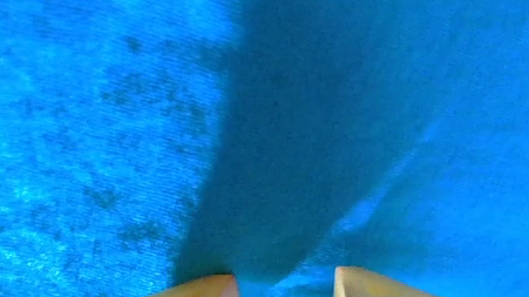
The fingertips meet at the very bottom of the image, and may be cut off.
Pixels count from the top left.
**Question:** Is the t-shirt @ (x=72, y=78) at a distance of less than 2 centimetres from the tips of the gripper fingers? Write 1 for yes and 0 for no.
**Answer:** 0

